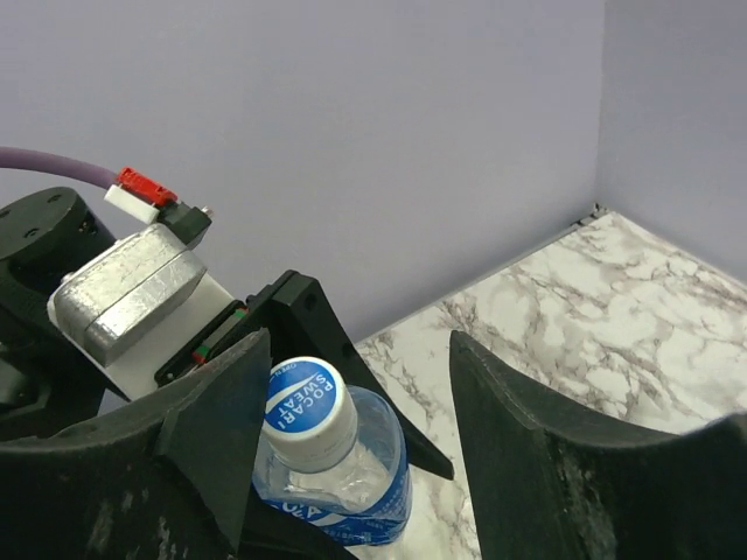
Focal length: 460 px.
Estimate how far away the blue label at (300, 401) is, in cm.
14.9
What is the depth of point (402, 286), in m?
0.784
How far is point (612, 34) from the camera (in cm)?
66.3
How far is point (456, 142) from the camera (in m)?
0.668
